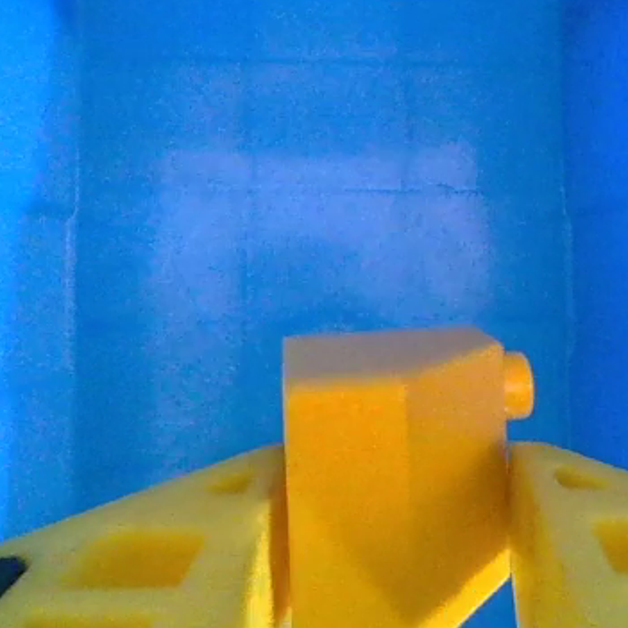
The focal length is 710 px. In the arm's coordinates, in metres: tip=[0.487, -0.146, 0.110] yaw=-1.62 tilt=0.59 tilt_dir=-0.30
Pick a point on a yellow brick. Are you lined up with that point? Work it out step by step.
Yellow brick: pixel (385, 417)
Where the gripper would land: (402, 480)
Offset right in the image: about -0.005 m
Offset up in the image: about 0.011 m
Image right, in the arm's axes = (cos(yaw), sin(yaw)) = (cos(-1.62), sin(-1.62)) = (-0.049, -0.999)
Image up, in the arm's axes = (-sin(yaw), cos(yaw)) = (0.999, -0.049)
Move = offset right * image right + offset up * image up = -0.005 * (-0.049, -0.999) + 0.011 * (0.999, -0.049) = (0.011, 0.004) m
New position = tip + move = (0.487, -0.146) + (0.011, 0.004) = (0.498, -0.142) m
Length of the move = sqrt(0.011^2 + 0.004^2) = 0.012 m
Lined up (within 0.02 m)? 0.012 < 0.02, so yes
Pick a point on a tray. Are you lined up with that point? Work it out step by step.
Tray: pixel (321, 183)
Where the gripper would land: (402, 480)
Offset right in the image: about -0.007 m
Offset up in the image: about 0.054 m
Image right, in the arm's axes = (cos(yaw), sin(yaw)) = (cos(-1.62), sin(-1.62)) = (-0.049, -0.999)
Image up, in the arm's axes = (-sin(yaw), cos(yaw)) = (0.999, -0.049)
Move = offset right * image right + offset up * image up = -0.007 * (-0.049, -0.999) + 0.054 * (0.999, -0.049) = (0.054, 0.004) m
New position = tip + move = (0.487, -0.146) + (0.054, 0.004) = (0.541, -0.142) m
Length of the move = sqrt(0.054^2 + 0.004^2) = 0.054 m
Lined up (within 0.02 m)? 0.054 >= 0.02, so no
